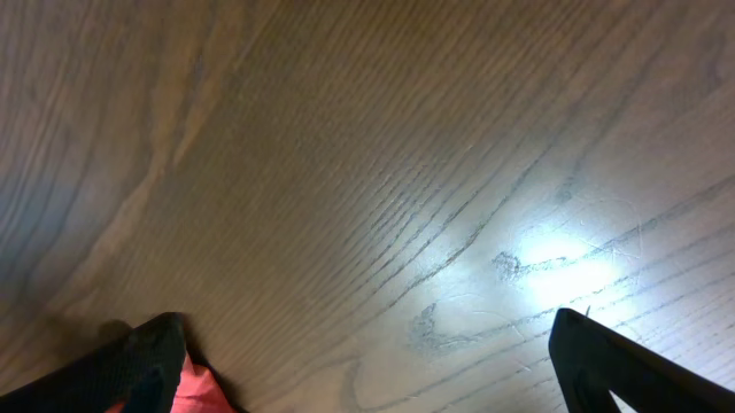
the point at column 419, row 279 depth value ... 23.2 cm
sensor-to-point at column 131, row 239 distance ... 26.7 cm
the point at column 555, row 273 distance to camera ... 21.3 cm
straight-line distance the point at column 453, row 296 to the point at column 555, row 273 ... 6.0 cm
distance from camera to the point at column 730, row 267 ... 19.3 cm
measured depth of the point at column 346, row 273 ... 24.1 cm
